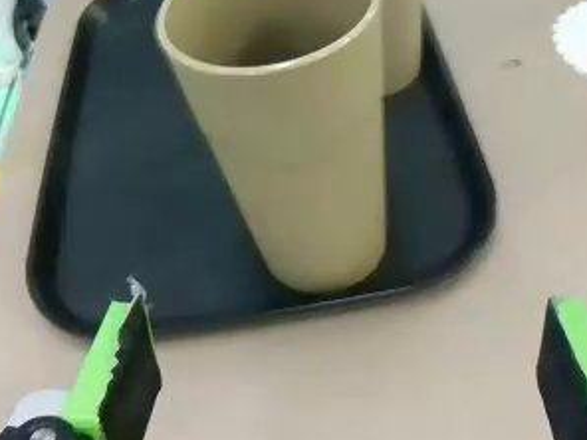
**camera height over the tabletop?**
Around 12.2 inches

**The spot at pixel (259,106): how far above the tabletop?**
Around 5.6 inches

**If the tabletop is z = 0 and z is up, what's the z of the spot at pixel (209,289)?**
Around 0.0 inches

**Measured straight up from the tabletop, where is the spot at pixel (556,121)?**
Around 0.0 inches

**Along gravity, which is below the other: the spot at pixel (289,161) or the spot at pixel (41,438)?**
The spot at pixel (289,161)

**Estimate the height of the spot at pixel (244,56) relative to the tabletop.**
Around 4.5 inches

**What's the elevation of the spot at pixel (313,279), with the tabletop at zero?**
Around 0.7 inches

